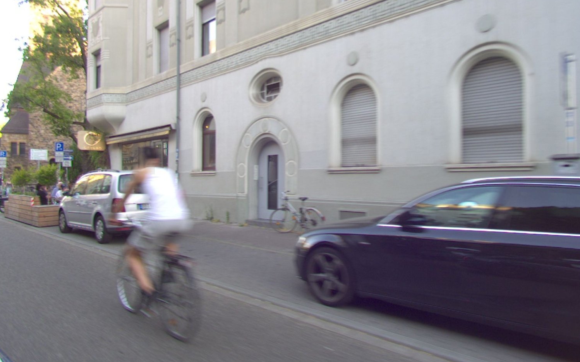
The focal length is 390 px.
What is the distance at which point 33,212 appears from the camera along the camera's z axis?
12379 millimetres

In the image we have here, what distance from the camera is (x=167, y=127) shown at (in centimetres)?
1478

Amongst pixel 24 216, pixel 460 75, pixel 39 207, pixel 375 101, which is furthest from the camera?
pixel 24 216

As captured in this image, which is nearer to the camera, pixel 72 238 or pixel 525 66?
pixel 525 66

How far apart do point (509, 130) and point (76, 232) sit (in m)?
10.8

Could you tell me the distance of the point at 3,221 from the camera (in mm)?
14929

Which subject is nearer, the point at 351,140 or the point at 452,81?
the point at 452,81

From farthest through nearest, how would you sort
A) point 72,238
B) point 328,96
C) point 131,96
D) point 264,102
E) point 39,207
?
point 131,96 → point 39,207 → point 264,102 → point 72,238 → point 328,96

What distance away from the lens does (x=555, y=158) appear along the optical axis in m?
5.43

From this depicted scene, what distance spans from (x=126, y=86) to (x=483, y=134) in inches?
607

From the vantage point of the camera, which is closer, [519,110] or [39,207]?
[519,110]

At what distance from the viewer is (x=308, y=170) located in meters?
9.74

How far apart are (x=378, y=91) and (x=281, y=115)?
302cm

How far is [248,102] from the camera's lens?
37.5ft

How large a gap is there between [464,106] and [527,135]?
4.11ft

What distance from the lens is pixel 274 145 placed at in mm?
11086

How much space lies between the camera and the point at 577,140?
5.62m

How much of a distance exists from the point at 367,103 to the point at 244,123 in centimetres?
416

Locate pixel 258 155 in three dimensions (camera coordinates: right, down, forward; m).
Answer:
(-0.94, -0.75, 11.52)

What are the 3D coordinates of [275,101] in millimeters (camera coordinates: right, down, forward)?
(-394, -2147, 10605)

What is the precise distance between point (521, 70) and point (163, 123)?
12.3m

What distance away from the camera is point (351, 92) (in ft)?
30.1

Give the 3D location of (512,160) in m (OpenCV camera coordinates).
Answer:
(3.95, -0.36, 6.67)
